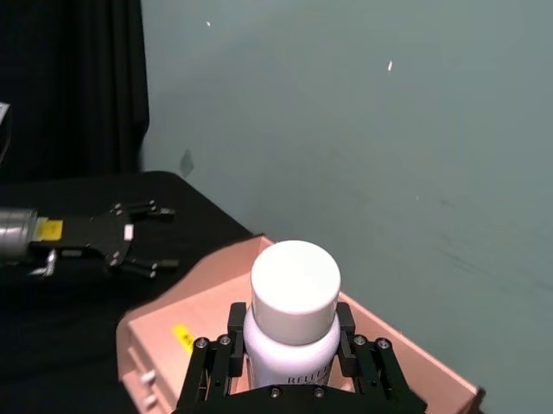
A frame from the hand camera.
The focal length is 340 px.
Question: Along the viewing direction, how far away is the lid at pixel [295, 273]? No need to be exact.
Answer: Somewhere near 13 centimeters.

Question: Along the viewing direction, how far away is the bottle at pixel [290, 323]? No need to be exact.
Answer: Somewhere near 12 centimeters.

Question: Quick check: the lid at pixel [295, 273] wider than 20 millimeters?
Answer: yes

